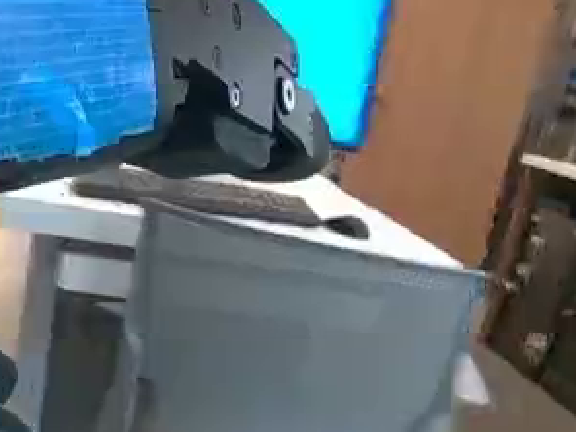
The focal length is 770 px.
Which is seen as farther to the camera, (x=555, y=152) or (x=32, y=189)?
(x=555, y=152)

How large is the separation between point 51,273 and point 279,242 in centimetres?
51.9

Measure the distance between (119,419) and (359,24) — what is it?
76.7 cm

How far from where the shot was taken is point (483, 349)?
3.535 m

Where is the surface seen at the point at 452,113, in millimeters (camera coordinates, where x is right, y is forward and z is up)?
(863, 4379, 542)

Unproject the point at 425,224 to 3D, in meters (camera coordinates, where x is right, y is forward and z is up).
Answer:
(0.741, 4.436, -0.057)

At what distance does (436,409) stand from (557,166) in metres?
2.435

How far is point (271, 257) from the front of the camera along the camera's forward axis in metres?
1.024

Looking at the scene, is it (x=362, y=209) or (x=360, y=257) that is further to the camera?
(x=362, y=209)

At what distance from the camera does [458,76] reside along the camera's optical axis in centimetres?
437.0

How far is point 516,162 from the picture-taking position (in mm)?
4180

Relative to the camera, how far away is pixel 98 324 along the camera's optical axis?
1401mm

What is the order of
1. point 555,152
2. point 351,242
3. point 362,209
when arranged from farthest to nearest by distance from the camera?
1. point 555,152
2. point 362,209
3. point 351,242

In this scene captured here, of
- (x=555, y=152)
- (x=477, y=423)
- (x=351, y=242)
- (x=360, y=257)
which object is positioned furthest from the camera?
(x=555, y=152)

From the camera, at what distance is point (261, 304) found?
40.88 inches

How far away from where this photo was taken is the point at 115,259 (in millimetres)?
1134

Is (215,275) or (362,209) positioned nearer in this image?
(215,275)

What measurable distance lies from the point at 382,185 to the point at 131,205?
11.545ft

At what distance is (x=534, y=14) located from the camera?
163.88 inches

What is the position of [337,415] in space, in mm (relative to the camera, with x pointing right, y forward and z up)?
(66, 1056, -274)

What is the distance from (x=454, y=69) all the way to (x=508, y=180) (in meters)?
0.683

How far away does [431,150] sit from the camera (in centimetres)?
444.1

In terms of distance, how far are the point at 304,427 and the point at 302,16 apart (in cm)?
66.3
